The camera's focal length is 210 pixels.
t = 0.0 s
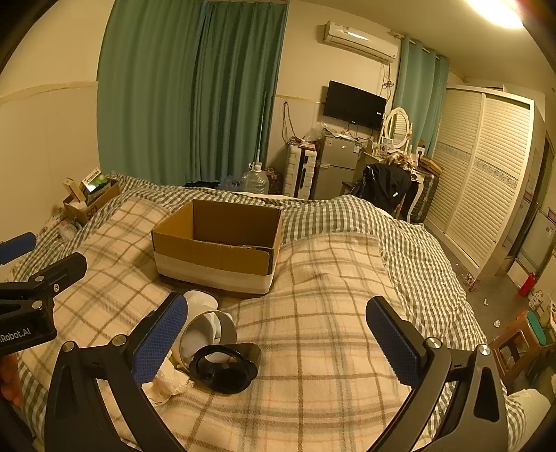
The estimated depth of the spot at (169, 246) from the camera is 0.33 meters.
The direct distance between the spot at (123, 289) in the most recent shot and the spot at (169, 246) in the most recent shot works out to 0.11 meters.
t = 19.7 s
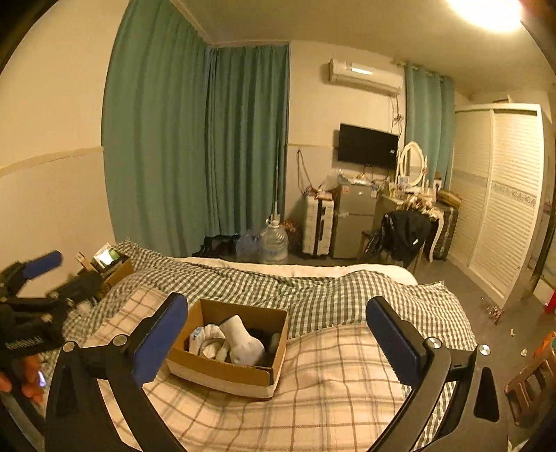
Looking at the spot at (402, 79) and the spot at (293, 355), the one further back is the spot at (402, 79).
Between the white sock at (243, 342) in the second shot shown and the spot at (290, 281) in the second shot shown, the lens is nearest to the white sock at (243, 342) in the second shot shown.
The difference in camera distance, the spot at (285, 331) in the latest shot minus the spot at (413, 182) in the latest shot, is -1.74 meters.
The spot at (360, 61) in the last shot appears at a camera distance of 1.81 meters.
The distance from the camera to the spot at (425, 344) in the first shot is 0.06 meters.
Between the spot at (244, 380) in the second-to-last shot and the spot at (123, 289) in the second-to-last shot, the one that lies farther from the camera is the spot at (123, 289) in the second-to-last shot.
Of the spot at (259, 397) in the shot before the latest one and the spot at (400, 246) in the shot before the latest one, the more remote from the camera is the spot at (400, 246) in the shot before the latest one.
